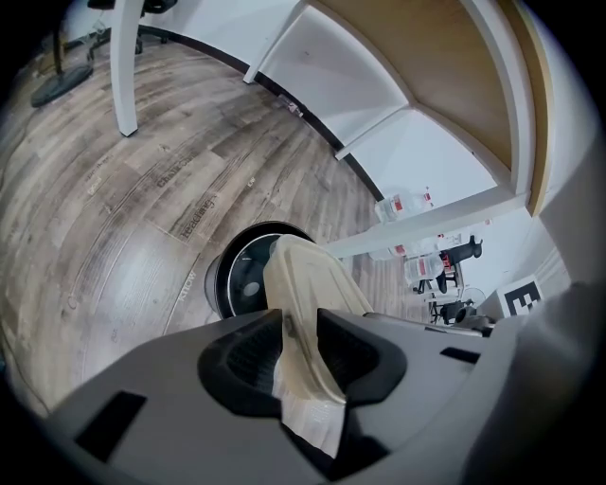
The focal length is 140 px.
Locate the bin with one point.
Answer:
(236, 276)

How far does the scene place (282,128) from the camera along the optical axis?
2.661 ft

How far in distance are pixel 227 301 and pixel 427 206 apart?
169.5 cm

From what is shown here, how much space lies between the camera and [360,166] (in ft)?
4.217

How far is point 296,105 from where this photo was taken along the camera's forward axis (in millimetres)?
931

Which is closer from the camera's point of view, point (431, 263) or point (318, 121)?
point (318, 121)

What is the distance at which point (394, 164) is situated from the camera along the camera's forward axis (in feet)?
3.773

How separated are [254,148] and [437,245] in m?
2.160

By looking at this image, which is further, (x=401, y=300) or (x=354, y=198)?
(x=401, y=300)

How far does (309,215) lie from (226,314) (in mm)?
622

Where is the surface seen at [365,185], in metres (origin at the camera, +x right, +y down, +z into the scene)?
(0.664, -0.600, 1.445)

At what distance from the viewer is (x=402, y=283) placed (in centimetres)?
153.7

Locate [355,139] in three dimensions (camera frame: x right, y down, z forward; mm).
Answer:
(431, -839, 1025)

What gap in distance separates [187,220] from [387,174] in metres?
1.612

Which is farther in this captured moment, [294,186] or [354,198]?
[354,198]

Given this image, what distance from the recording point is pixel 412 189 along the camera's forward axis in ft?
4.211

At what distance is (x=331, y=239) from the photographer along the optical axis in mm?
813

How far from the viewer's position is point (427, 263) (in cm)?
147.8

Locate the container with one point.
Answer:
(305, 283)
